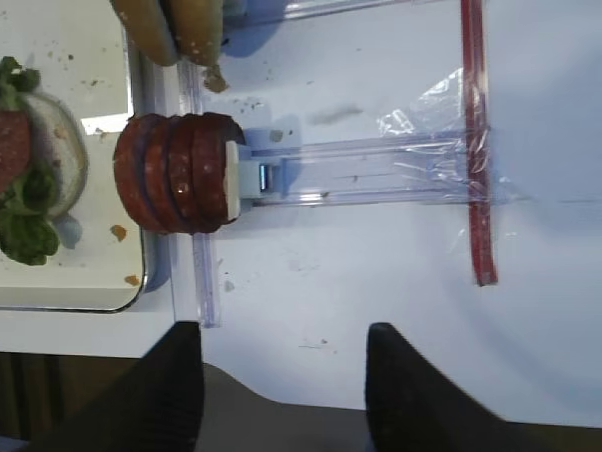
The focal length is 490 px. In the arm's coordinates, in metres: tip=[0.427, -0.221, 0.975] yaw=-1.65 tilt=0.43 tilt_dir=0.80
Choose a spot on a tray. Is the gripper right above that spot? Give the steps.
Tray: at (84, 60)
Spot straight below the gripper: (377, 238)
Error right in the image ≈ -0.192 m
Error up in the image ≈ 0.108 m
Image right, in the arm's axes = (cos(yaw), sin(yaw)) = (cos(-1.65), sin(-1.65)) = (-0.079, -0.997)
Image up, in the arm's axes = (-sin(yaw), cos(yaw)) = (0.997, -0.079)
Move = error right × image right + error up × image up = -0.192 × (-0.079, -0.997) + 0.108 × (0.997, -0.079) = (0.123, 0.183) m
Goal = tip + move = (0.427, -0.221) + (0.123, 0.183) = (0.550, -0.038) m
Distance to move = √(0.123² + 0.183²) = 0.220 m
Lined up (within 0.02 m)? 0.220 ≥ 0.02, so no
